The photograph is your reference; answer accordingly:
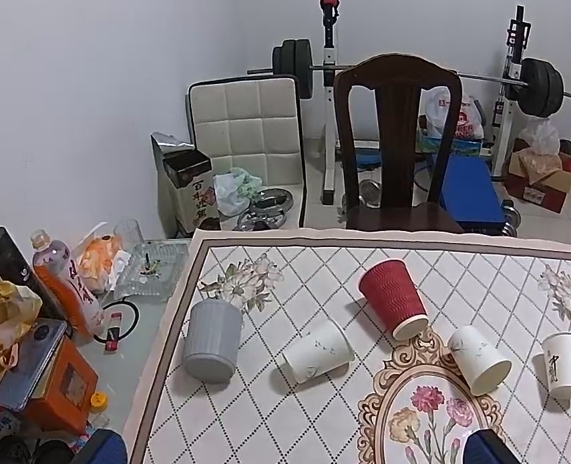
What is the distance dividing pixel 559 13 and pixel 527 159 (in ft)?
3.246

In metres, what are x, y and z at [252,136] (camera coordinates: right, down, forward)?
(-0.120, -0.356, 1.492)

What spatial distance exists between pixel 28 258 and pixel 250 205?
33.61 inches

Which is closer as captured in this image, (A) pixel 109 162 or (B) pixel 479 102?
(A) pixel 109 162

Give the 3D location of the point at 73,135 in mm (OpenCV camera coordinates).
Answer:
(-465, -233, 812)

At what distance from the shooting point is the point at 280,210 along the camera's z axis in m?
1.414

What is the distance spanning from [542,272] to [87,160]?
39.80 inches

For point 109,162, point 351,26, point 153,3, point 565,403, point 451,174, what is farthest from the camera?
point 351,26

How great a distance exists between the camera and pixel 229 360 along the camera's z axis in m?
0.553

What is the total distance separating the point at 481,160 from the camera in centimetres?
196.5

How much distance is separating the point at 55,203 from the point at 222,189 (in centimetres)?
66.3

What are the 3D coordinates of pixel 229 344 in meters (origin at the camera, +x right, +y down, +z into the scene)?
(-0.081, 0.161, 0.570)

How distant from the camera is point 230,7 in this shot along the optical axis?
1922 millimetres

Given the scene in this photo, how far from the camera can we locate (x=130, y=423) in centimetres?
53.2

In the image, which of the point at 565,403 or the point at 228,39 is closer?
the point at 565,403

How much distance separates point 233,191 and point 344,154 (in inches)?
15.36

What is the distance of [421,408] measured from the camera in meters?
0.515

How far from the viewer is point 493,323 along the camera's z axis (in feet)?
2.026

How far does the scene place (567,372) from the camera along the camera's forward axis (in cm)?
46.9

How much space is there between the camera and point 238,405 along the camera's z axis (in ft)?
1.797

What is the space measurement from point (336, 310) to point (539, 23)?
230.9cm

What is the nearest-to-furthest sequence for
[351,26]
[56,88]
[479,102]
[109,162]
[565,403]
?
[565,403], [56,88], [109,162], [351,26], [479,102]

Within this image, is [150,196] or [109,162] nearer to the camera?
[109,162]
